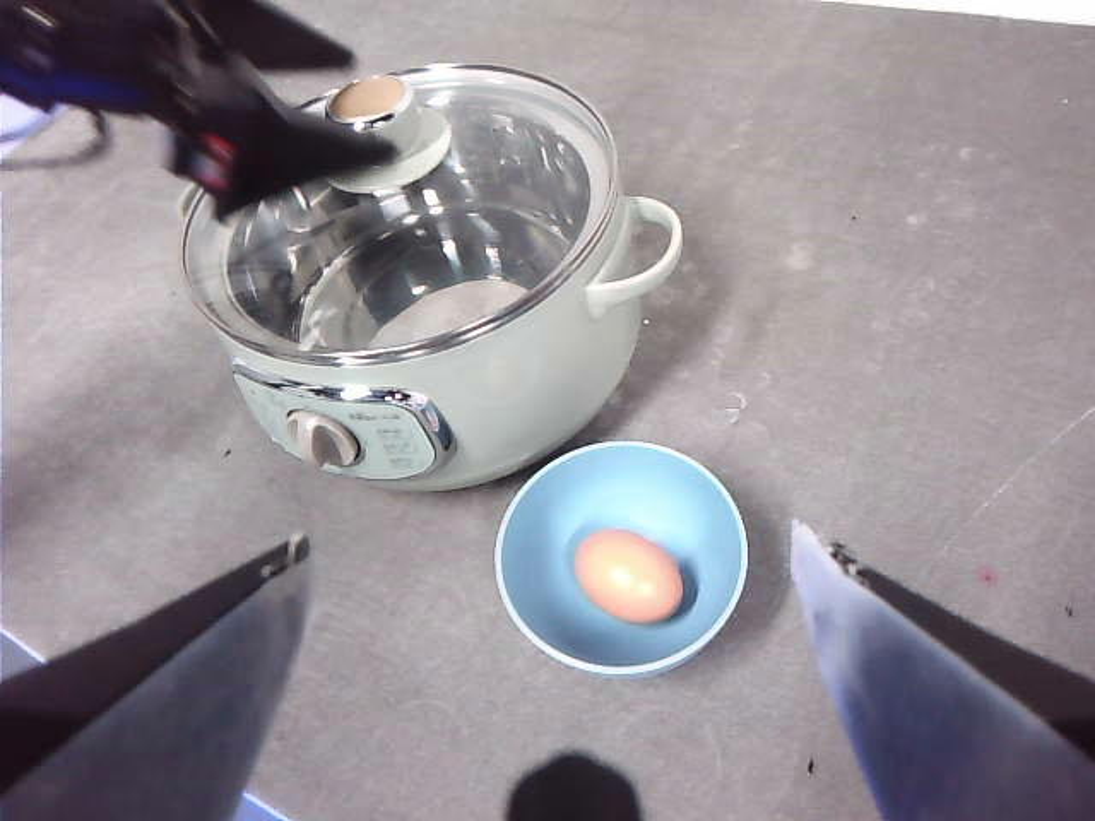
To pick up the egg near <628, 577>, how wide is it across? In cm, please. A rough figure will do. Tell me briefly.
For the egg near <628, 577>, the width is 6 cm.

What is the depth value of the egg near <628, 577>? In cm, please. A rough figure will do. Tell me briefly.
From where the picture was taken, the egg near <628, 577> is about 38 cm away.

